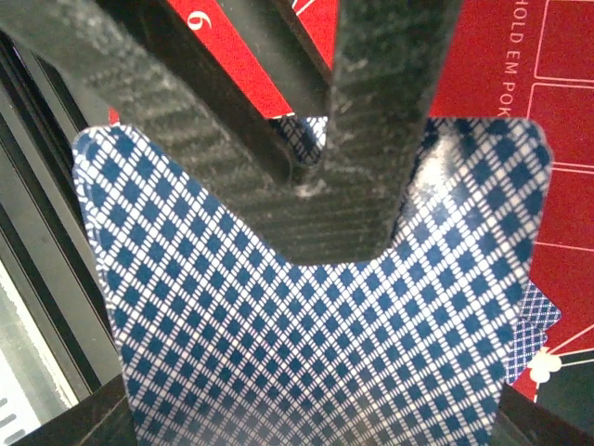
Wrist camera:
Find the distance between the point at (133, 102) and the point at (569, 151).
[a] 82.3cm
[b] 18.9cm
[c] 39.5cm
[b] 18.9cm

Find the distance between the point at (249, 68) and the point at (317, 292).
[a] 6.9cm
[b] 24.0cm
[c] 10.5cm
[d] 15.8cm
[d] 15.8cm

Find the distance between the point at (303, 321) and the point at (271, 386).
1.3cm

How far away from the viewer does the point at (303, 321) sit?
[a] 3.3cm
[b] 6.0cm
[b] 6.0cm

